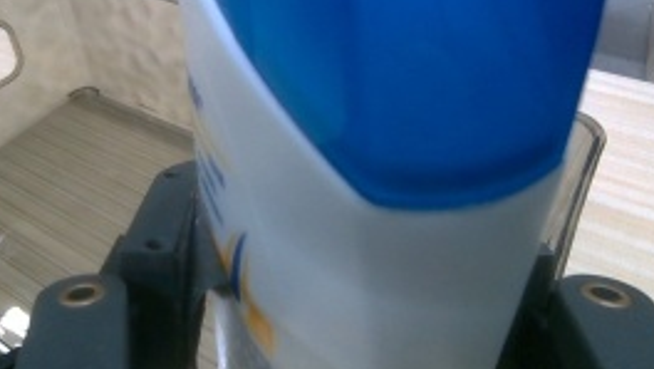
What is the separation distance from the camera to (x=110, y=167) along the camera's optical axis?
0.262 metres

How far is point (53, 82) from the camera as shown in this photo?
0.922 ft

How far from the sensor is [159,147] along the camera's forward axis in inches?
10.79

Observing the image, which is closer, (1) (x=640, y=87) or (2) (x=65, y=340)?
(2) (x=65, y=340)

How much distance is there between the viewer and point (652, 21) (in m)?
1.655

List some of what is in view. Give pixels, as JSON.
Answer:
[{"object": "blue-capped bottle", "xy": [380, 191]}]

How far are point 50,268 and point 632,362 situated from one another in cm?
21.8

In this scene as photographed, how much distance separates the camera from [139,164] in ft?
0.867

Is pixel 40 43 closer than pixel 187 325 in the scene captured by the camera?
No

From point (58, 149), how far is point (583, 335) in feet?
0.872

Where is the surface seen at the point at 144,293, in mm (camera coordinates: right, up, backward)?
(-24, -15, -70)

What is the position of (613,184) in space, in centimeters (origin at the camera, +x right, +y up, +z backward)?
(13.5, 0.0, -27.6)

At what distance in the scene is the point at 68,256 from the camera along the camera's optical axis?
8.79 inches

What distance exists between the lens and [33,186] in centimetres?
24.9

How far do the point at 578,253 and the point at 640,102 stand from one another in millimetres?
132

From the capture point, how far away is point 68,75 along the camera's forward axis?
288 millimetres

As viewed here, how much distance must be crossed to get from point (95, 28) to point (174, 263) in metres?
0.244
